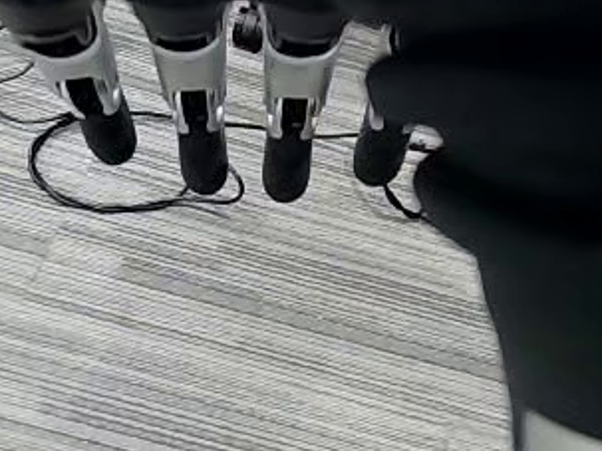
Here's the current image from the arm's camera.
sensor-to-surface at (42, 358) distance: 22.7 in
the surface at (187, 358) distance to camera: 23.9 in
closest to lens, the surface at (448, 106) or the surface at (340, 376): the surface at (448, 106)
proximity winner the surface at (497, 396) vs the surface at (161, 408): the surface at (161, 408)
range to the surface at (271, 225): 29.0 in
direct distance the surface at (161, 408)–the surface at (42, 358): 5.0 in
